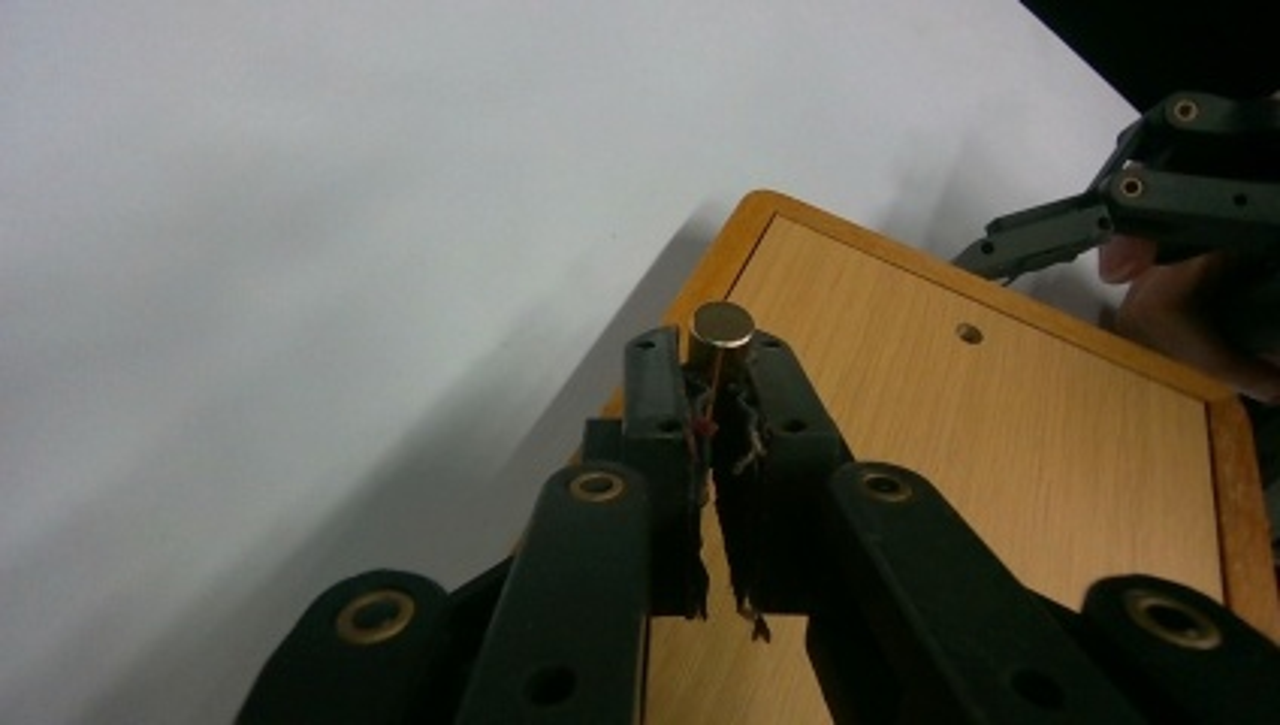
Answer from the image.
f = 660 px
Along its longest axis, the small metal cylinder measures 1 cm.
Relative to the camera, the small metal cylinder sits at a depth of 9 cm.
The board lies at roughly 12 cm from the camera.
